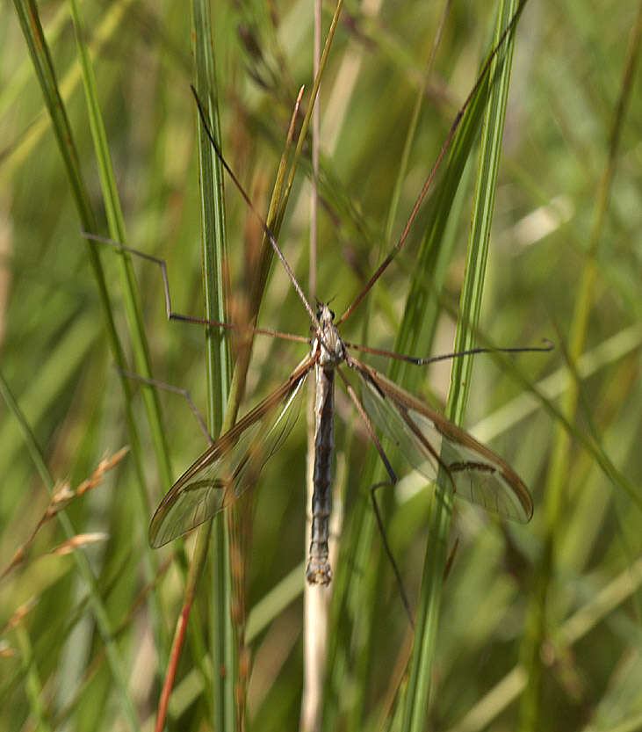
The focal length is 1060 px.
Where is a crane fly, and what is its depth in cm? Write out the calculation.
Pixel: (386, 415)
Opposite edges: (186, 470), (502, 460)
Apparent size = √((502 − 186)² + (470 − 460)²) = 316 px
Actual size ≈ 2.5 cm
Depth = focal length × actual size / apparent size = 1060 × 2.5 / 316 = 8.4 cm
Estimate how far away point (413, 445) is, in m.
0.087
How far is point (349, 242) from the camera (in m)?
0.096
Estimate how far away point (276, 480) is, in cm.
12.5
